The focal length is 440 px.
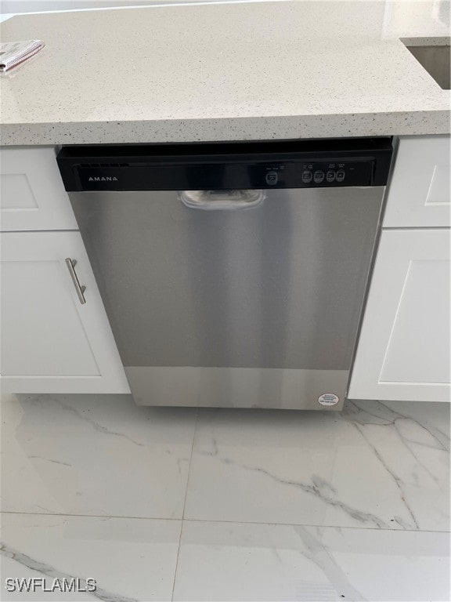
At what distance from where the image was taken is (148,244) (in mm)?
938

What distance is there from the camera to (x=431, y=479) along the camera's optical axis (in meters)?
1.21

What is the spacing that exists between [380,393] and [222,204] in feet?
2.35

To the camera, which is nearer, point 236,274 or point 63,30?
point 236,274

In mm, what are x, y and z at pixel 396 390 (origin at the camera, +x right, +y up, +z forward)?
(471, -247, 1215)

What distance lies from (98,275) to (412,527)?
3.28 ft

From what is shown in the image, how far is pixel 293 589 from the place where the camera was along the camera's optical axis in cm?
103

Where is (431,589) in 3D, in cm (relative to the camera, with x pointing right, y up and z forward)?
(48, -66, 102)

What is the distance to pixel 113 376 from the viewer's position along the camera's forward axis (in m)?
1.26

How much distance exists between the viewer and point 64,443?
53.5 inches

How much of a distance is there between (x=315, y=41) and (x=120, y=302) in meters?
0.81

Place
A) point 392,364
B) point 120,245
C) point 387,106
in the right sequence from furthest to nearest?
point 392,364 > point 120,245 > point 387,106

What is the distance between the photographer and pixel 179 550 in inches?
43.6

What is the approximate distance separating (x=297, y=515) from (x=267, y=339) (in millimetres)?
479

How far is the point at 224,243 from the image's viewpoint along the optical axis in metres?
0.92

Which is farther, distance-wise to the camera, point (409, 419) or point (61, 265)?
point (409, 419)

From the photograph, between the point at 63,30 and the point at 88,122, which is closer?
the point at 88,122

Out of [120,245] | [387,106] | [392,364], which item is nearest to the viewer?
[387,106]

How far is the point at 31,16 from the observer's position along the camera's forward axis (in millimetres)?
1500

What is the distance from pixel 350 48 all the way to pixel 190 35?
17.8 inches

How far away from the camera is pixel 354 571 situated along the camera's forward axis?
3.46ft

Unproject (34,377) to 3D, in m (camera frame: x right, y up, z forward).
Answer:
(-0.56, -0.22, 1.29)

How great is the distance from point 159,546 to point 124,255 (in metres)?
0.74
